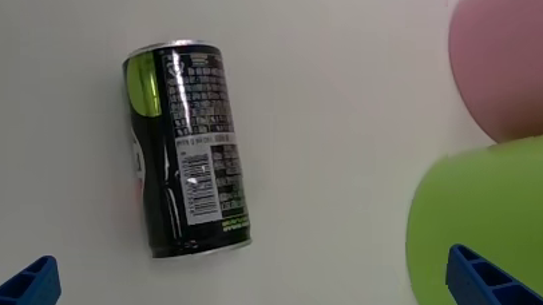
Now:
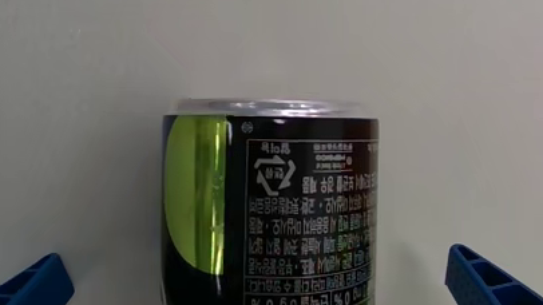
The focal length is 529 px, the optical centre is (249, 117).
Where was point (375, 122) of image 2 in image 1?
[216, 48]
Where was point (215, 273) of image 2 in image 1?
[158, 115]
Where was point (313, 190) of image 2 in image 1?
[193, 73]
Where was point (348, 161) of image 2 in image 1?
[206, 62]
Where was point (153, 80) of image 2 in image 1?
[111, 57]
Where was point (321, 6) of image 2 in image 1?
[190, 14]
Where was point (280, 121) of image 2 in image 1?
[174, 47]
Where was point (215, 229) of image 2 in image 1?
[155, 96]
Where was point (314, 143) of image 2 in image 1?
[190, 54]
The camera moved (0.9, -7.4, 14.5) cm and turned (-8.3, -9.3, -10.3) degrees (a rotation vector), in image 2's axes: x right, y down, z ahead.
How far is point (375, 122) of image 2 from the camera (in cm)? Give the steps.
Match in image 1: (216, 48)
Lens distortion: small
With the camera's turn undone = (216, 48) rotated by (8.3, 9.3, 10.3) degrees = (323, -29)
Disparity in y = -29 − 122 = -151 px
Pixels from centre = -29 − 117 = -146 px
Depth = (focal length × move down − pixels from centre × move ahead) ÷ disparity = (529 × (-7.4) − (-146) × 14.5) ÷ (-151) = (-3914.6 − (-2117)) ÷ (-151) = -1797.6 ÷ (-151) = 11.9 cm
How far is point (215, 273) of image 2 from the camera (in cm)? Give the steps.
Match in image 1: (158, 115)
Lens distortion: small
With the camera's turn undone = (158, 115) rotated by (8.3, 9.3, 10.3) degrees = (253, 30)
Disparity in y = 30 − 273 = -243 px
Pixels from centre = 30 − 117 = -87 px
Depth = (focal length × move down − pixels from centre × move ahead) ÷ disparity = (529 × (-7.4) − (-87) × 14.5) ÷ (-243) = (-3914.6 − (-1261.5)) ÷ (-243) = -2653.1 ÷ (-243) = 10.9 cm
